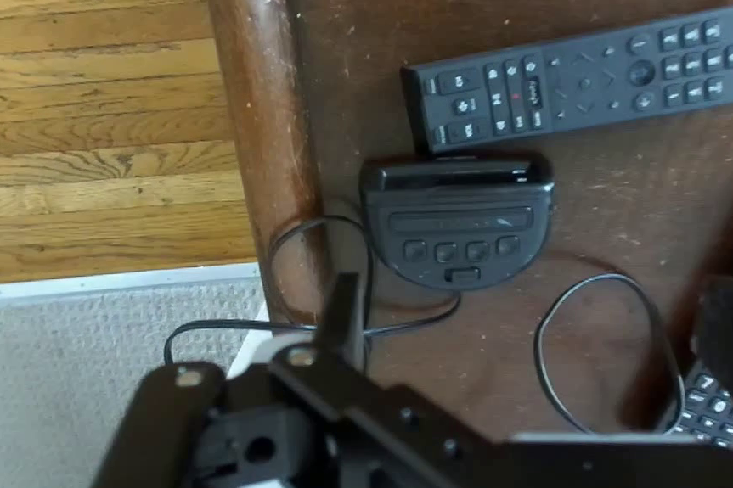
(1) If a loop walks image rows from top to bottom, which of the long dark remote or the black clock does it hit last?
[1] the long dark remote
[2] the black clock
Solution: 2
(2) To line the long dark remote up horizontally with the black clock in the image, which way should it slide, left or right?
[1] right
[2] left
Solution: 2
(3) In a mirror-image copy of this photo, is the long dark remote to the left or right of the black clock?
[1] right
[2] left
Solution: 2
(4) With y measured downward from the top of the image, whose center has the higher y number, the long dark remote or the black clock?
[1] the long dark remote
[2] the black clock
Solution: 2
